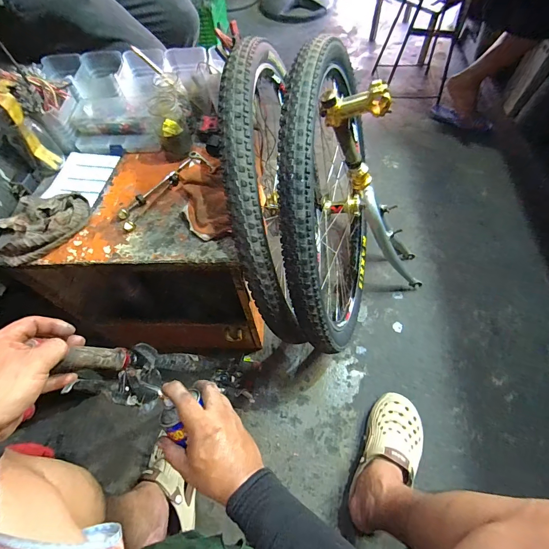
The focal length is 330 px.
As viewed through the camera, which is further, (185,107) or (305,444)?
(305,444)

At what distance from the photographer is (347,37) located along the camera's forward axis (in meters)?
1.79

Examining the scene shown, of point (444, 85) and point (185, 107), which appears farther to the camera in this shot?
point (444, 85)

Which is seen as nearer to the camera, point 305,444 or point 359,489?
point 359,489

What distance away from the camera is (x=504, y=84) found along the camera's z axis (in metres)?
1.26

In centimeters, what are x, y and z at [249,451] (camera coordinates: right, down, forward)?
(-3.1, 22.4, 42.1)

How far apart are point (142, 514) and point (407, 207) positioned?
1155 millimetres

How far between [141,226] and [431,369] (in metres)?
0.81

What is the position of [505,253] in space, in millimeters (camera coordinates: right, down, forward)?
(745, -66, 1071)

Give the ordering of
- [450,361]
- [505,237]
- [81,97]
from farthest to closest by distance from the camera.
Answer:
[505,237], [450,361], [81,97]

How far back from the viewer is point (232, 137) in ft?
1.57

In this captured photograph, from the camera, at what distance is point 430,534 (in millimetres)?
459

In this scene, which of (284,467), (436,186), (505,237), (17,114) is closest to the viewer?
(17,114)

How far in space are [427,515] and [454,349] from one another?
56.1 centimetres

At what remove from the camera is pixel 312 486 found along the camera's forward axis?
775 mm

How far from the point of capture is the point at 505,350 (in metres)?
0.94

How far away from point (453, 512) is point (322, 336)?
11.55 inches

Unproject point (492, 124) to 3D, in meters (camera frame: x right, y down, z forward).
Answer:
(0.856, -0.590, 1.303)

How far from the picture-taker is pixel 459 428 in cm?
82.8

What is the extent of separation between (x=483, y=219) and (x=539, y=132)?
375 mm

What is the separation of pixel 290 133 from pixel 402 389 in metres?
0.72

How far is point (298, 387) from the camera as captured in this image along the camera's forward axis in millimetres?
893

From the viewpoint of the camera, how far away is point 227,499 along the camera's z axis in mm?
385
